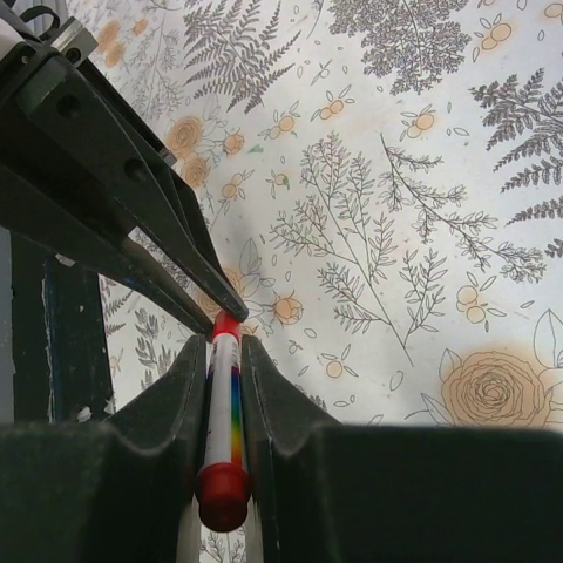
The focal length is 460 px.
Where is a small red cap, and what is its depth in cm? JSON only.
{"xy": [223, 487], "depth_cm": 8.1}
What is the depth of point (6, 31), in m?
0.152
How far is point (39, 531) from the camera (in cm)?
3.0
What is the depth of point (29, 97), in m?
0.150
